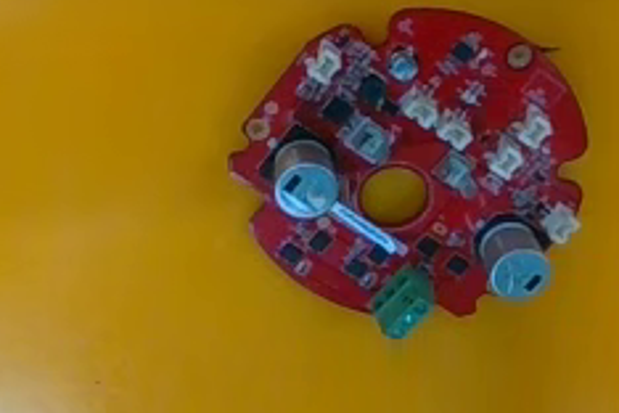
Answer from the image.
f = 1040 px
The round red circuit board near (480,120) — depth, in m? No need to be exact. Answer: Approx. 0.27 metres
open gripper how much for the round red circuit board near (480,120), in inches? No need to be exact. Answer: Approx. 3 inches
